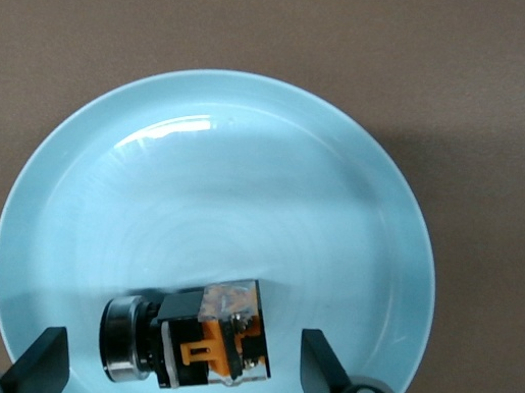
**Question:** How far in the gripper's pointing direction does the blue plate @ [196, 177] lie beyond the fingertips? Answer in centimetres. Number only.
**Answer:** 1.4

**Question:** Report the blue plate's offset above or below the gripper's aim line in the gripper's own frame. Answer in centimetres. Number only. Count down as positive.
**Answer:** -7.2

